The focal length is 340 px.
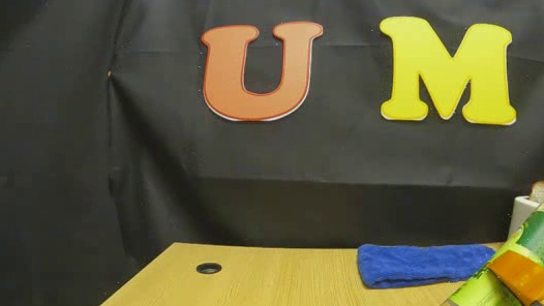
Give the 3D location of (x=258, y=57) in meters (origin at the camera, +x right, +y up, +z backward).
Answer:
(-0.038, 0.267, -0.781)

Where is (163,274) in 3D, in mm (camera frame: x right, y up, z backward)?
(-219, -262, -584)

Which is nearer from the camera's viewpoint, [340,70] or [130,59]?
[340,70]

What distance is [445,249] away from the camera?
589mm

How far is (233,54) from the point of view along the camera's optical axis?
794 millimetres

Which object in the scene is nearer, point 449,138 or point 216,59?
point 449,138

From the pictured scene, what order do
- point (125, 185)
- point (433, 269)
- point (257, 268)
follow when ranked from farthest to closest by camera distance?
point (125, 185) → point (257, 268) → point (433, 269)

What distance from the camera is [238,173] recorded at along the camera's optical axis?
2.498 ft

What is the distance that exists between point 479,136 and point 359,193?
320mm

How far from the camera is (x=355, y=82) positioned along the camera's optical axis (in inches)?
28.45

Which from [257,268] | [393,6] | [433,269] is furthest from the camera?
[393,6]

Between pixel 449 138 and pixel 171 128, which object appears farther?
pixel 171 128

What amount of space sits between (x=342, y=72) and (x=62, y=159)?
2.303 ft

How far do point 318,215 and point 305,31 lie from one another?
1.651ft

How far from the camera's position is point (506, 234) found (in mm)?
627

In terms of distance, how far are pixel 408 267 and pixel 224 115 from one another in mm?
552

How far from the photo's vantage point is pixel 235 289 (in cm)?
52.6

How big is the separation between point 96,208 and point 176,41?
53.0cm

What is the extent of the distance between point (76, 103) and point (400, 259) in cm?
85.0

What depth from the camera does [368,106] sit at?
710 millimetres

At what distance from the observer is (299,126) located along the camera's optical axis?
0.740 m

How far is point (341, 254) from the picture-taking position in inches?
26.83

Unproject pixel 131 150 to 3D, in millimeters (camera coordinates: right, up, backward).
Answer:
(-375, 16, -829)
